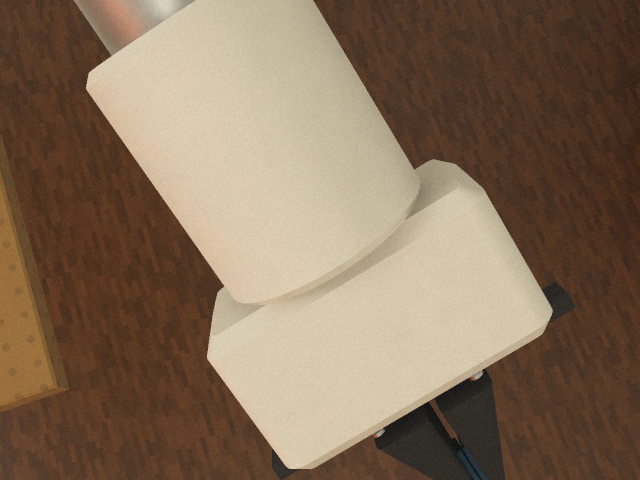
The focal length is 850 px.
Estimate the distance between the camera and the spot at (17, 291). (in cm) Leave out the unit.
56.7
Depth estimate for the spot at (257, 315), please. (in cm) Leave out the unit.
24.0
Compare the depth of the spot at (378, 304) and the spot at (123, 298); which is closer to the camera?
spot at (378, 304)
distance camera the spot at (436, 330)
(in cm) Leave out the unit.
24.0
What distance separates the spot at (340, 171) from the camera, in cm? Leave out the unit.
22.1
